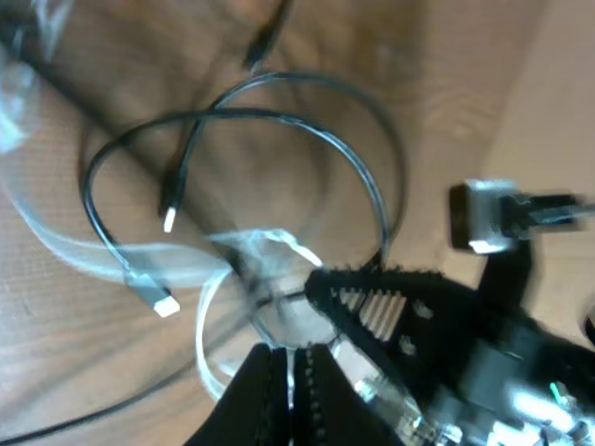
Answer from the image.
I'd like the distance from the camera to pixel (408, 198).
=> 53.2 cm
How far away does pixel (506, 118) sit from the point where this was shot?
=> 76.7 cm
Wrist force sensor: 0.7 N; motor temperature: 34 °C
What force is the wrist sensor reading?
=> 0.7 N
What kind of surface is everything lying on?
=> It looks like a brown wooden surface with a visible grain.
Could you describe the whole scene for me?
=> Dark cables with metal-tipped connectors lie in loose loops on a brown surface, along with some pale, translucent strips. Black gripper parts reach in from the bottom and the right, with some blurry mechanical parts near the lower right corner. The image is rather soft and blurred in places.
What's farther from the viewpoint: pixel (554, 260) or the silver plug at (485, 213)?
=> pixel (554, 260)
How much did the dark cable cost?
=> I can't tell that from the photo.
